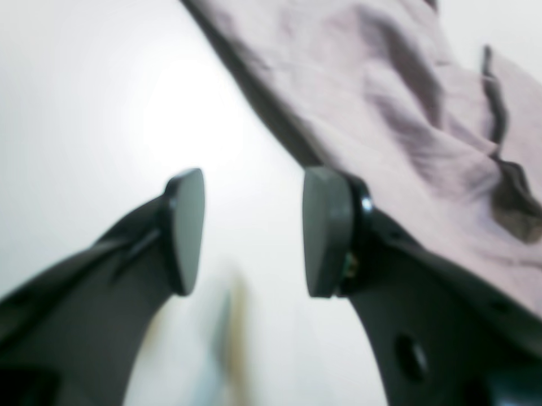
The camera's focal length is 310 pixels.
Query: The spot at (279, 127) or the spot at (242, 357): which one is nearer the camera?
Result: The spot at (242, 357).
Query: The spot at (414, 193) or the spot at (291, 40): which one is nearer the camera?
Result: The spot at (291, 40).
Query: The spot at (503, 255) or the spot at (206, 82): which one is nearer the camera?
Result: The spot at (206, 82).
